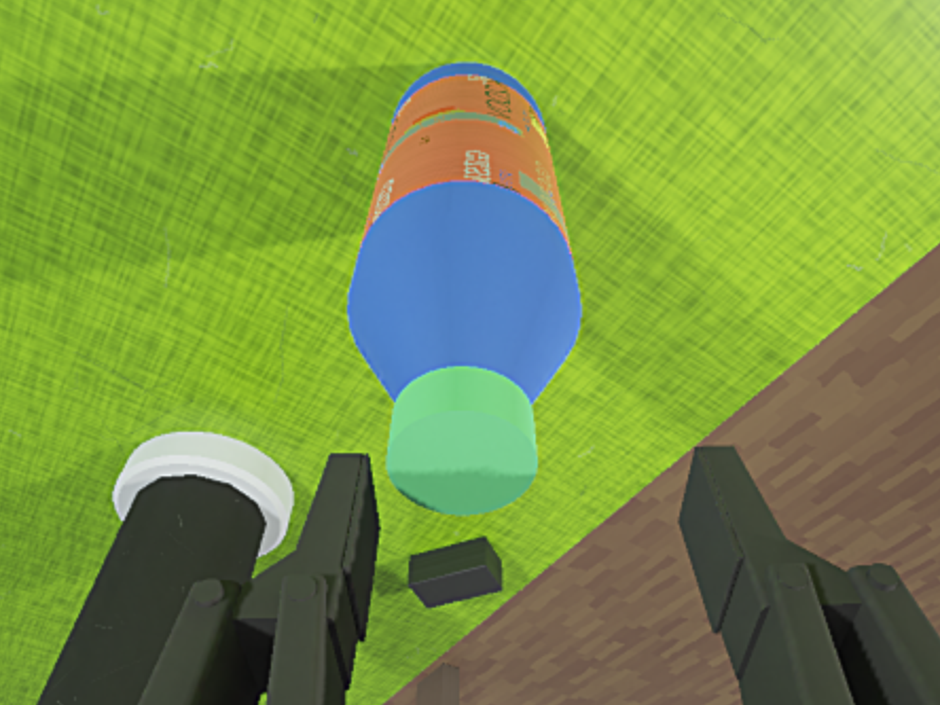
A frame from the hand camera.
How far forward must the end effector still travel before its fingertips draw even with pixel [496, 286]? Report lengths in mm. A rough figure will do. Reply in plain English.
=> Along the gripper's pointing direction, pixel [496, 286] lies ahead of the fingertips by 28 millimeters.
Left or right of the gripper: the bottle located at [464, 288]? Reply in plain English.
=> Compared with the jaws, the bottle located at [464, 288] is off to the left.
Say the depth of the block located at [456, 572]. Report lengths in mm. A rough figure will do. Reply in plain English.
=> In camera coordinates, the block located at [456, 572] has a depth of 408 millimeters.
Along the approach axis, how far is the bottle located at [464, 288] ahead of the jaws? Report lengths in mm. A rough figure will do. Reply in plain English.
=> In the pointing direction, the distance still to close between the jaws and the bottle located at [464, 288] is 27 millimeters.
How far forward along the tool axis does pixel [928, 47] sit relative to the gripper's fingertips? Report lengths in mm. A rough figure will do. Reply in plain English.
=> For the fingertips to be even with pixel [928, 47], the arm must advance 160 millimeters.
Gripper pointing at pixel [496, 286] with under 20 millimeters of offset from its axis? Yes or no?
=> no
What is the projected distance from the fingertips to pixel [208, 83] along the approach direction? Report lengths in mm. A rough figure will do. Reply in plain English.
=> Only counting the approach direction, pixel [208, 83] is forward of the fingertip plane by 162 millimeters.
